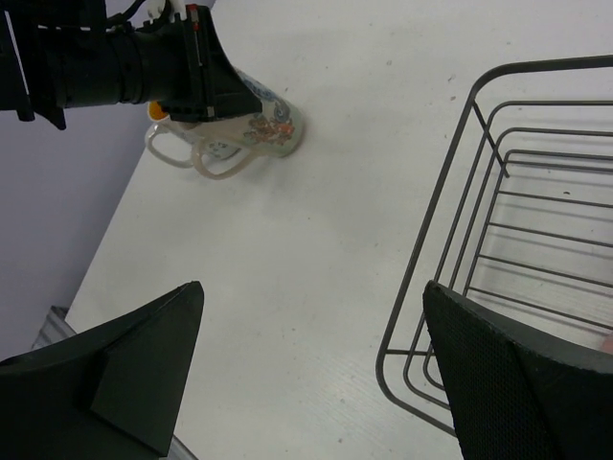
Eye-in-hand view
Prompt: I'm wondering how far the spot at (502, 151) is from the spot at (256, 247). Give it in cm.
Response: 30.5

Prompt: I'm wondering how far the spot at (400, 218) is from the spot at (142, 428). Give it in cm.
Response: 33.8

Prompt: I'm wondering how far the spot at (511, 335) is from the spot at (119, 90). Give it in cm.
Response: 31.8

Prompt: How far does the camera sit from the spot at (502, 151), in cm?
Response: 36.3

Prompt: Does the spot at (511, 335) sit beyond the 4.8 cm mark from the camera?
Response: yes

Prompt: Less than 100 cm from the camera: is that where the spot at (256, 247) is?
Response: yes

